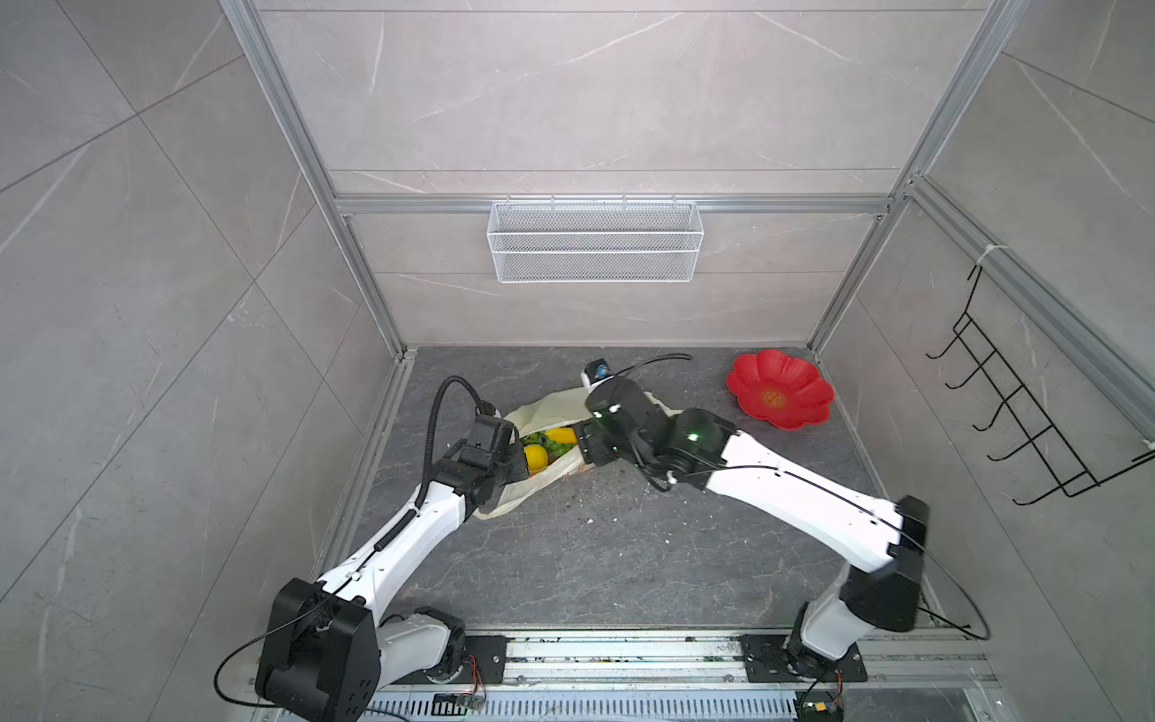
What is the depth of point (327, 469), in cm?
94.5
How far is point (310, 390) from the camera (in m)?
0.905
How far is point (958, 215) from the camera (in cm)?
78.3
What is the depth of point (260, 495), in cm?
76.2
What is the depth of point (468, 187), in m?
0.921
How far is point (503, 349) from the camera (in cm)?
121.9
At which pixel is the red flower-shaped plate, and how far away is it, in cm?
(775, 386), 114.5 cm
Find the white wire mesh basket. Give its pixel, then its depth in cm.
(524, 248), 95.5 cm
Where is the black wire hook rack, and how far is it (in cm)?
(1006, 388), 72.2 cm
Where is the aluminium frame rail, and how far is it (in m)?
(280, 91), 0.766 m
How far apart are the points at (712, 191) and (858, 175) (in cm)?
30.0
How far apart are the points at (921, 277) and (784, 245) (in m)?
0.282
